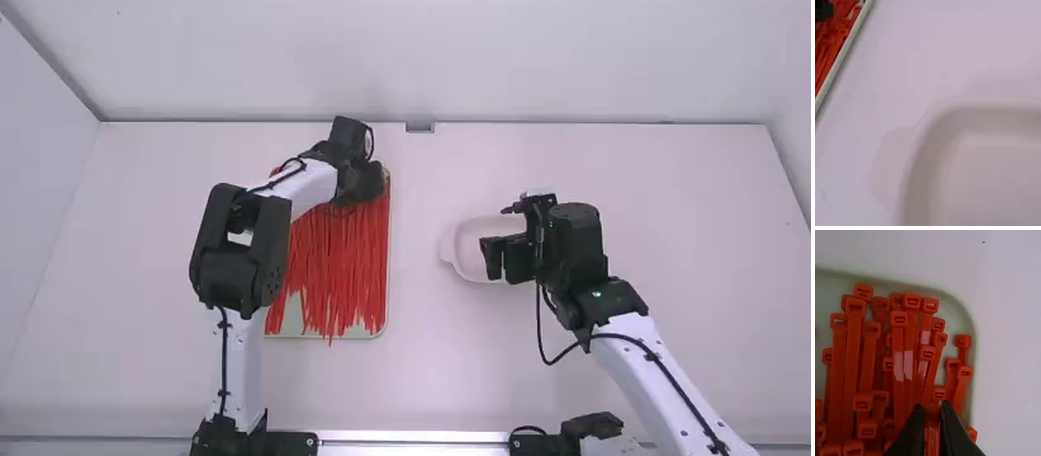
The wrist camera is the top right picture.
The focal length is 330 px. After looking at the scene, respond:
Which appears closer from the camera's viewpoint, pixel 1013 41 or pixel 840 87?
pixel 1013 41

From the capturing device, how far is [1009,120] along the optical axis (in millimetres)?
265

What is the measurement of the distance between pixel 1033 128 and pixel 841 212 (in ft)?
0.588

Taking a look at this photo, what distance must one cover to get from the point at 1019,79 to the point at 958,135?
3.20 inches

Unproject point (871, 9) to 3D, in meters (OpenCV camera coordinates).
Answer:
(-0.065, -0.119, 0.387)

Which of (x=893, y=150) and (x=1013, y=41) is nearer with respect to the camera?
(x=893, y=150)

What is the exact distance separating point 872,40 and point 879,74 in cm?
4.6

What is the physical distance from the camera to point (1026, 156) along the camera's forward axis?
0.266 m

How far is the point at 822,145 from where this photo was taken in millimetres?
322

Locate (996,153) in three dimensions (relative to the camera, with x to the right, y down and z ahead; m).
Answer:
(0.059, 0.034, 0.274)

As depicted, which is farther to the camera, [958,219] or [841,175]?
[841,175]

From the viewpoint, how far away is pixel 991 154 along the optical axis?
274 millimetres

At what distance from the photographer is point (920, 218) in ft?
0.872

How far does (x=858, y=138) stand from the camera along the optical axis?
0.316 metres

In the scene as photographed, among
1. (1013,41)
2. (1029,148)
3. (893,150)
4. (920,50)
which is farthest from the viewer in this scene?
(920,50)

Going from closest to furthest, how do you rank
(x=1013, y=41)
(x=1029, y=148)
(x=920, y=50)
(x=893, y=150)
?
(x=1029, y=148), (x=893, y=150), (x=1013, y=41), (x=920, y=50)

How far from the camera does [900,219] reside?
0.254 metres

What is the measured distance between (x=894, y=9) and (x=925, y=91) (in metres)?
0.118

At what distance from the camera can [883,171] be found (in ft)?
0.968

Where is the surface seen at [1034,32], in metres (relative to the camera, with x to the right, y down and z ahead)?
(0.107, -0.080, 0.320)

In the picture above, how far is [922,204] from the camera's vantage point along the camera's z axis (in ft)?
0.875

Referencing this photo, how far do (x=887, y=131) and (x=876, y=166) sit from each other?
0.034 meters

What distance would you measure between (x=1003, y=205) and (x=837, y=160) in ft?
0.517
